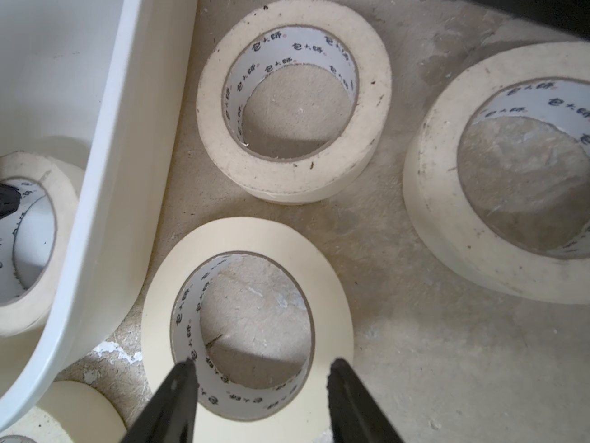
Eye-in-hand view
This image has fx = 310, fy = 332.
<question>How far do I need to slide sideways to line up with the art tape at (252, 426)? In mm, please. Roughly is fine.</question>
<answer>3 mm to the left.</answer>
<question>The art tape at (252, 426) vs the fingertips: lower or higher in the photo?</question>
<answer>Lower.</answer>
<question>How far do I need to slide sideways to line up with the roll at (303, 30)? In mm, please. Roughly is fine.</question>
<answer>26 mm to the right.</answer>
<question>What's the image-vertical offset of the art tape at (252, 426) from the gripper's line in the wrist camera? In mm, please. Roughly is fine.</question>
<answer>74 mm down.</answer>
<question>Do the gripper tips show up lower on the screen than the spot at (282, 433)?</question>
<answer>No.</answer>
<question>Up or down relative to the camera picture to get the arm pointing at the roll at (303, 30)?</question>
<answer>Up.</answer>
